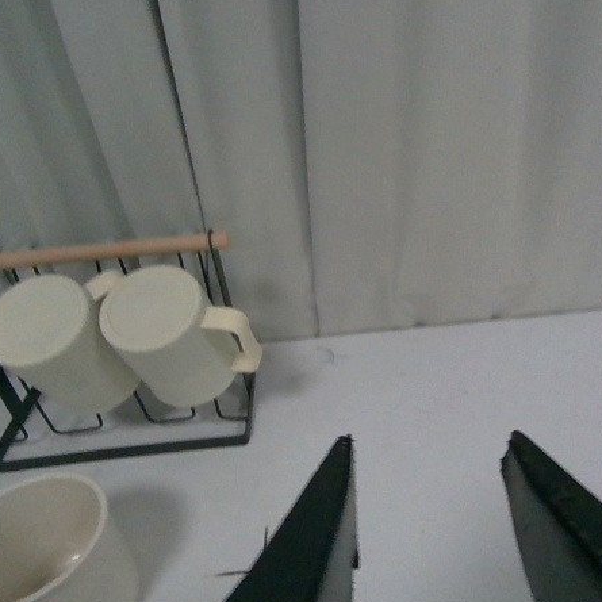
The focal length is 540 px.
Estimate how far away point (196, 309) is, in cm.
38.5
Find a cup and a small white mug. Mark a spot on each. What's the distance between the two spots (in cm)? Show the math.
Cup: pixel (188, 346), depth: about 38.6 cm
Small white mug: pixel (41, 329), depth: about 37.4 cm
Difference across the image: about 10.1 cm
Depth difference = 38.6 - 37.4 = 1.2 cm
Total distance = sqrt(difference across the image^2 + depth difference^2) = sqrt(10.1^2 + 1.2^2) = 10.2 cm
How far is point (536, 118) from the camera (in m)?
0.455
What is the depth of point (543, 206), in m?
0.510
